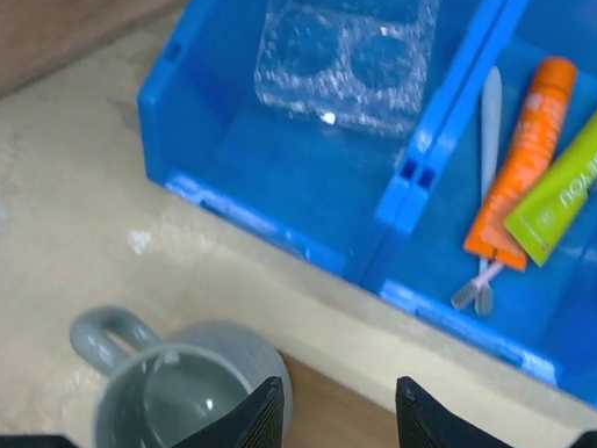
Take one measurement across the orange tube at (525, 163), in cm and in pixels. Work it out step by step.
Actual span ≈ 15.0 cm
Edges: (493, 259), (561, 58)
Span in pixels = √((561 - 493)² + (259 - 58)²) = 212 px
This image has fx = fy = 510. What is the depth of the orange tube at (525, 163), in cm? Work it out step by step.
Depth = focal length × actual span / span in pixels = 510 × 15.0 / 212 = 36.1 cm
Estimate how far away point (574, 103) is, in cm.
37.8
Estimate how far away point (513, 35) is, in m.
0.377
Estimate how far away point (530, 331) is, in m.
0.369
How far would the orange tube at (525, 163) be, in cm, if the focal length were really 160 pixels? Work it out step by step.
Depth = focal length × actual span / span in pixels = 160 × 15.0 / 212 = 11.3 cm
